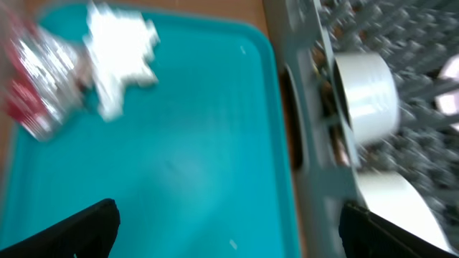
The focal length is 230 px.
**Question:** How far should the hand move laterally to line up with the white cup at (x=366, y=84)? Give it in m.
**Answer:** Right by 0.139 m.

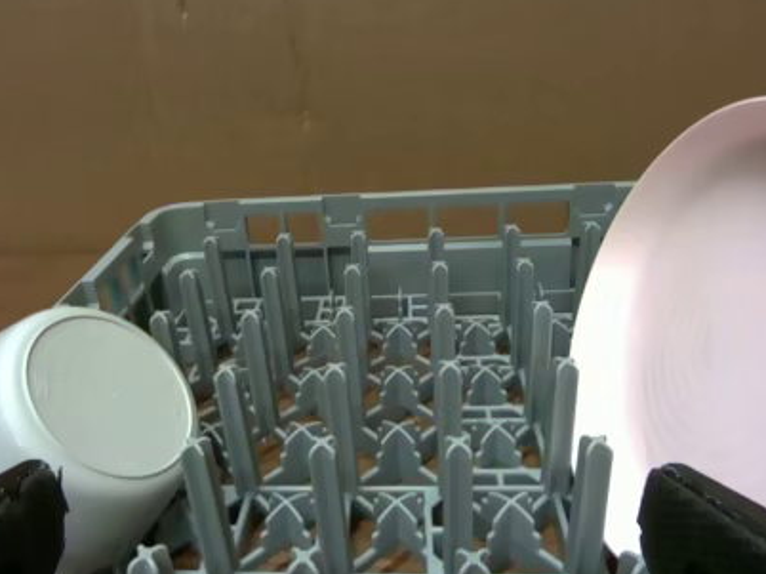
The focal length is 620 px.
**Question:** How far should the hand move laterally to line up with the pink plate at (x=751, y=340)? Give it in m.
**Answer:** Right by 0.155 m.

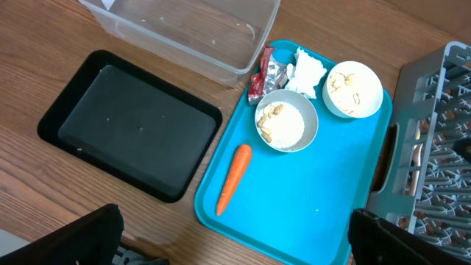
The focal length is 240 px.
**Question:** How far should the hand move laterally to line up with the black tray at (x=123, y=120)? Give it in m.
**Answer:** Left by 0.211 m.

